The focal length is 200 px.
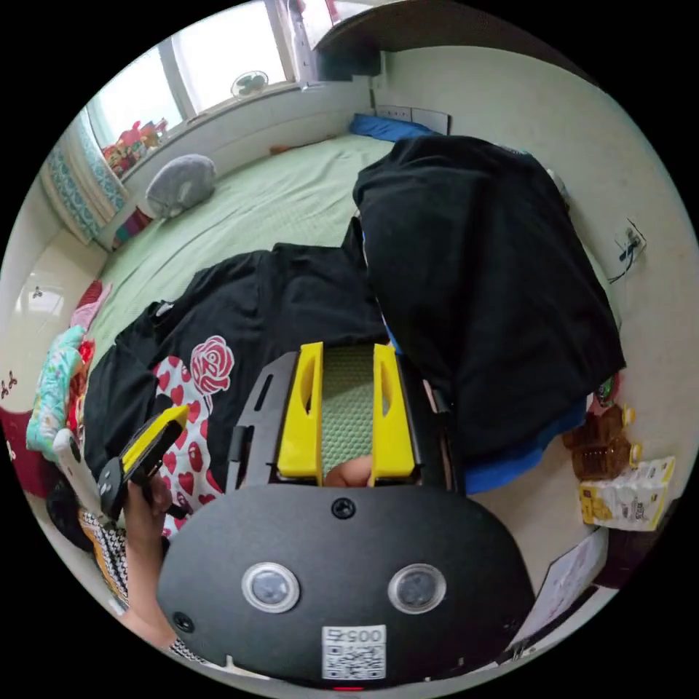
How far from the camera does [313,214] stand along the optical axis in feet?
1.261

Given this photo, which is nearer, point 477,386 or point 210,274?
point 477,386

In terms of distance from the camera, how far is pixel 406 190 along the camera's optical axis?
128mm

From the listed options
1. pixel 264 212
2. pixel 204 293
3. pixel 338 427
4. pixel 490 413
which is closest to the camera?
pixel 490 413

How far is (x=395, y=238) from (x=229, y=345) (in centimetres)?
26.8

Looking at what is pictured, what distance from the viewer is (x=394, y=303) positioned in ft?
0.366

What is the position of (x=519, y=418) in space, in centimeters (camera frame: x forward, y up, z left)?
(8.8, -3.6, -9.7)

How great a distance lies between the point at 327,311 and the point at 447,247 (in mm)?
187

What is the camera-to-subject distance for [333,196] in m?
0.410

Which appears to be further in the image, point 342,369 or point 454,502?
point 342,369

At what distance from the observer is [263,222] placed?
0.413 meters

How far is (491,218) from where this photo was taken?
0.396ft

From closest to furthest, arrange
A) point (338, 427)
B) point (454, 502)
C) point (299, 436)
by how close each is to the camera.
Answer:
point (454, 502), point (299, 436), point (338, 427)

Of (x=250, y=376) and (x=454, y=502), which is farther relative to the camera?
(x=250, y=376)

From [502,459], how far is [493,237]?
0.504 ft

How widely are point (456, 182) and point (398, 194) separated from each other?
2.23 inches

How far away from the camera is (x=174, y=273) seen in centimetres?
41.2

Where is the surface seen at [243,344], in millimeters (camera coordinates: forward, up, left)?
(269, 13, 148)

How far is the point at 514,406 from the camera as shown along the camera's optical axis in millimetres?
90

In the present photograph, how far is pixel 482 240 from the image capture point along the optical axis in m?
0.115

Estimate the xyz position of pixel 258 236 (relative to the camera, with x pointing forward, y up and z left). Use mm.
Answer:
(388, 263, 200)

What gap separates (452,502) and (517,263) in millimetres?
157

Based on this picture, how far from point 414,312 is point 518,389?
0.251ft
